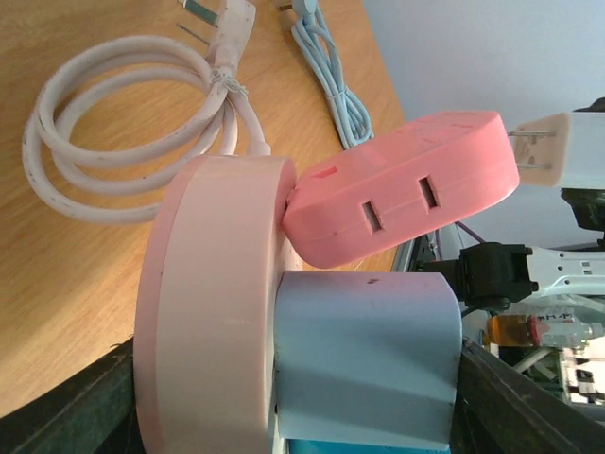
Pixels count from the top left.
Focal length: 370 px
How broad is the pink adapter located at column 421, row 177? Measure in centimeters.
5.2
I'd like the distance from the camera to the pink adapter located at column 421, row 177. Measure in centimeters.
7.9
